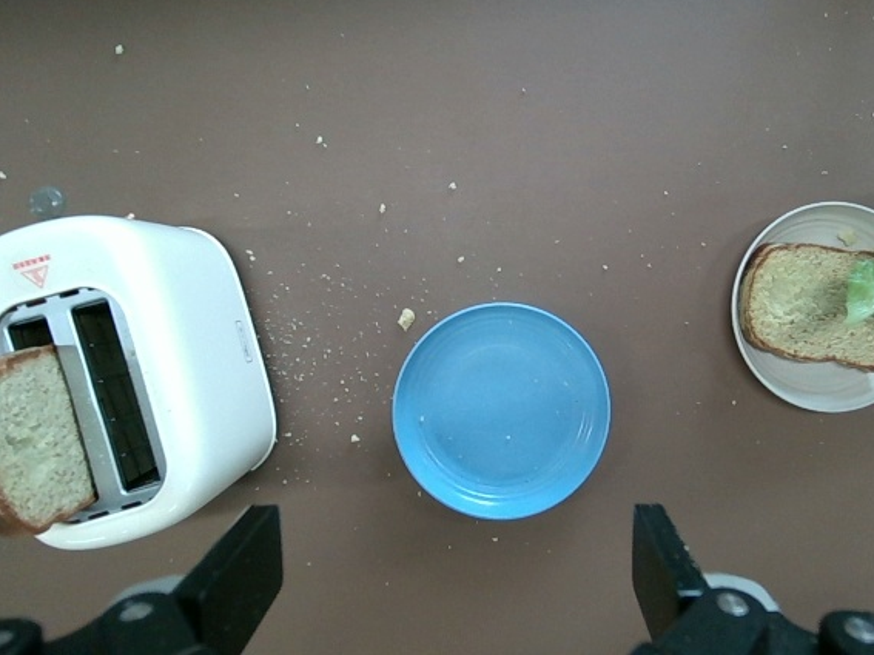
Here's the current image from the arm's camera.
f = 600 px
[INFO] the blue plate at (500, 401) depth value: 55.9 centimeters.
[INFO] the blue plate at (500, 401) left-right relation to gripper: Right.
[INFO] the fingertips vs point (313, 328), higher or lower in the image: Lower.
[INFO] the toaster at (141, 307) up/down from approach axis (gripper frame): Up 3.2 centimeters.
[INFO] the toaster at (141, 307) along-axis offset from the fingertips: 23.1 centimeters.
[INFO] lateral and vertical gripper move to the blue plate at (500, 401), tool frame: Right 1.3 centimeters and down 7.5 centimeters.
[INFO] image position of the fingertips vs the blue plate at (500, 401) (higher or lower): Lower.
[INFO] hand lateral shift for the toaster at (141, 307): Left 22.5 centimeters.
